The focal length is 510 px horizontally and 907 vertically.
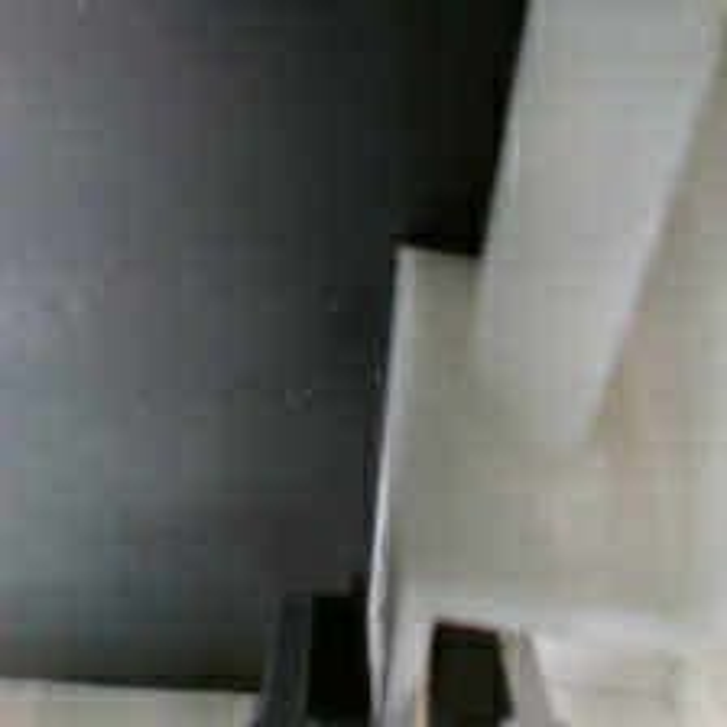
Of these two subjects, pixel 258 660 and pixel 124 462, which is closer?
pixel 124 462

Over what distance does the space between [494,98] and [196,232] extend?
4.4 centimetres

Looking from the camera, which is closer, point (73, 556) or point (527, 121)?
point (527, 121)

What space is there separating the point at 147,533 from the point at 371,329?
63 millimetres

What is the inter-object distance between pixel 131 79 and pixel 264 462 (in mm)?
48

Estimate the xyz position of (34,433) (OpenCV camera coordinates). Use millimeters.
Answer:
(-65, 8, 101)

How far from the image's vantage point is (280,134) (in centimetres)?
6.9

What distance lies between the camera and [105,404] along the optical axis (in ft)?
0.313

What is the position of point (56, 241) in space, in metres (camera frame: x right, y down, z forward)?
(-0.048, -0.010, 0.079)

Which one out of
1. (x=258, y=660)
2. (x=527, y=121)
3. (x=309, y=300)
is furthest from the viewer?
(x=258, y=660)

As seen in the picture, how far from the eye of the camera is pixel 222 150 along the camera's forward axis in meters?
0.071

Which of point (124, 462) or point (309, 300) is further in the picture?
point (124, 462)

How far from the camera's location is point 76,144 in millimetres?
71

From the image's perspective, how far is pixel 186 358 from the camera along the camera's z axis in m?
0.089

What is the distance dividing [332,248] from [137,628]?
92 millimetres

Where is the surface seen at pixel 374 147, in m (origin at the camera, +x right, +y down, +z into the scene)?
(0.001, -0.016, 0.069)

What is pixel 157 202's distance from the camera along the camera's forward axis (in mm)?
75

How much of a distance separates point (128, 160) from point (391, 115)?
0.122 ft

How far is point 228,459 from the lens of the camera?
101mm

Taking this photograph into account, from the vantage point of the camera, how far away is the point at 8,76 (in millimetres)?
67

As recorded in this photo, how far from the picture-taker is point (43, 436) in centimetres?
10.1

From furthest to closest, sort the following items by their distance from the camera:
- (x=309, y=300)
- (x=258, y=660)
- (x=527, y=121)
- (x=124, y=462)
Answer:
1. (x=258, y=660)
2. (x=124, y=462)
3. (x=309, y=300)
4. (x=527, y=121)
